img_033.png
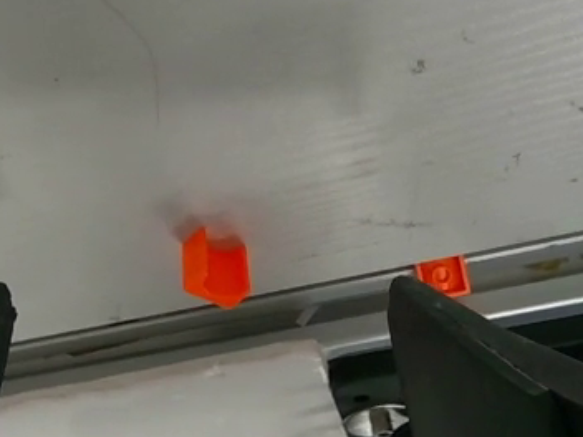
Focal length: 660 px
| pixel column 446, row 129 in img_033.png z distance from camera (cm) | 15.8 |
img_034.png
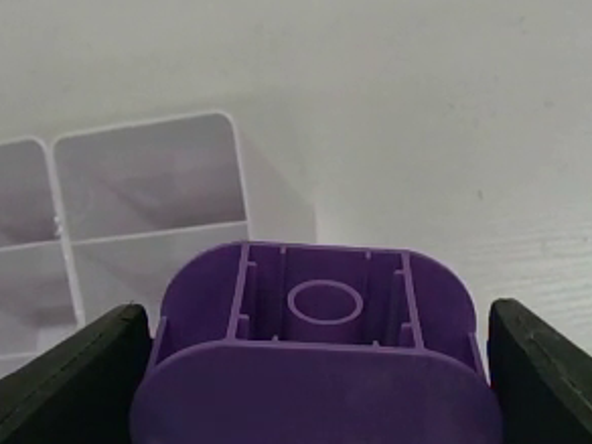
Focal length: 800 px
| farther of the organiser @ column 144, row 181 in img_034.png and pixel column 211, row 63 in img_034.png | pixel column 211, row 63 in img_034.png |
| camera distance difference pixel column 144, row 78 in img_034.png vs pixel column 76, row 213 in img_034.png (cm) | 14.7 |
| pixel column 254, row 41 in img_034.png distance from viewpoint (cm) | 53.3 |
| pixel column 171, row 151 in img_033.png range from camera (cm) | 15.2 |
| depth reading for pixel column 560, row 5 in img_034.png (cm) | 47.2 |
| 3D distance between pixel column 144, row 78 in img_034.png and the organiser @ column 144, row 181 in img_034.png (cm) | 13.9 |
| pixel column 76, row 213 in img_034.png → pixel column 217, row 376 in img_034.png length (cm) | 29.3 |
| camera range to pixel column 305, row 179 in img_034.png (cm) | 49.3 |
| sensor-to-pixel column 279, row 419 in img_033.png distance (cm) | 26.4 |
